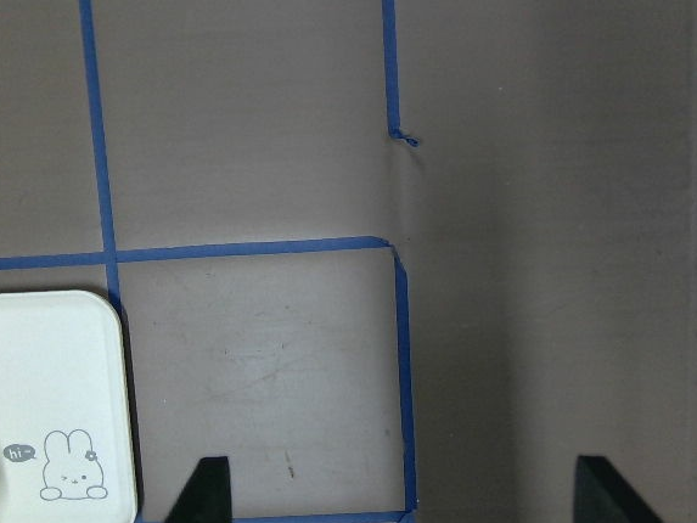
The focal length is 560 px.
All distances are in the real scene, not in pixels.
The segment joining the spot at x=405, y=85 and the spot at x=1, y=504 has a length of 50.0 centimeters.
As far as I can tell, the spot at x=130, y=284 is 47.6 centimeters from the camera.
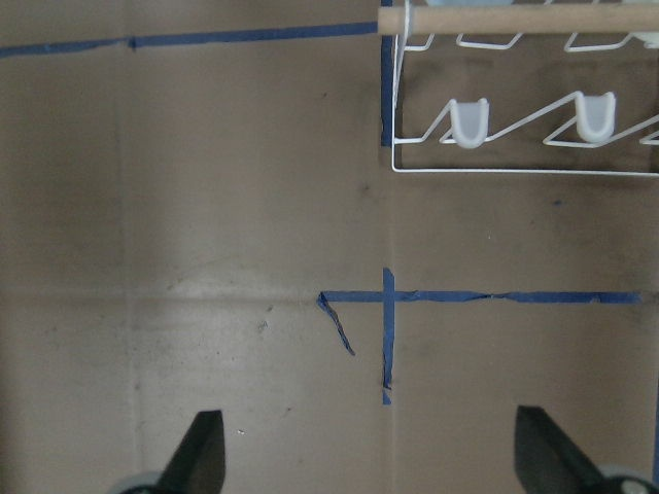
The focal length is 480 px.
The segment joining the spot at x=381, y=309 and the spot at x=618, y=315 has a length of 20.5 centimeters.
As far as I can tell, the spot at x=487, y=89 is 41.2 centimeters from the camera.
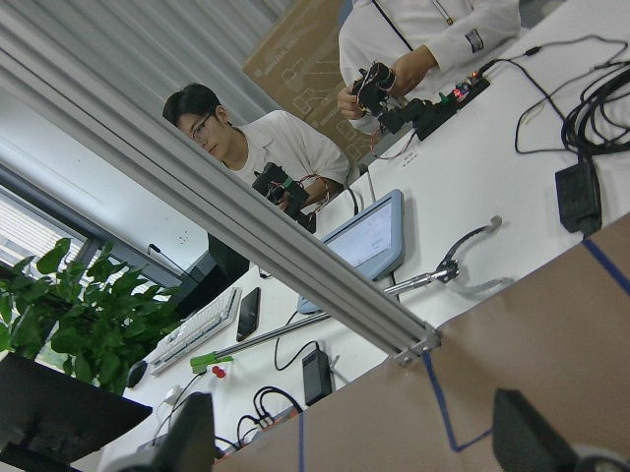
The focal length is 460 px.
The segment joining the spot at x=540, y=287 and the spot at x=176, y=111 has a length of 113.5 centimeters.
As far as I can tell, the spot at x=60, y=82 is 38.8 centimeters from the camera.
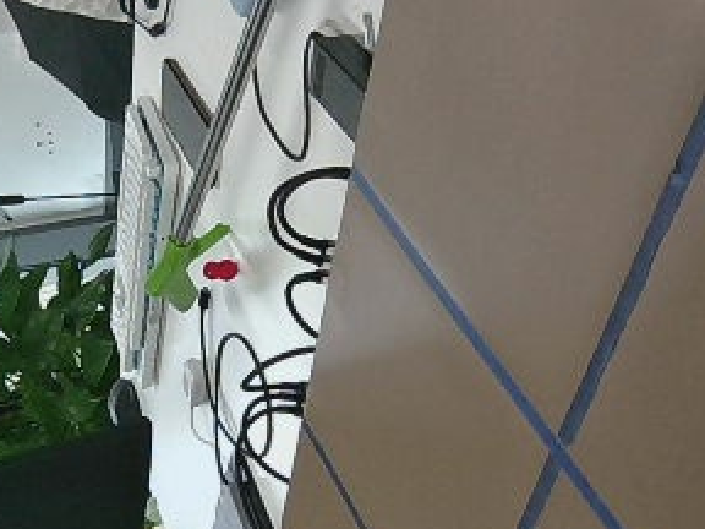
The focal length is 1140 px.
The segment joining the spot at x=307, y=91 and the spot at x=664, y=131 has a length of 50.7 centimeters.
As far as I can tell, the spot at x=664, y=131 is 47.3 centimeters from the camera.
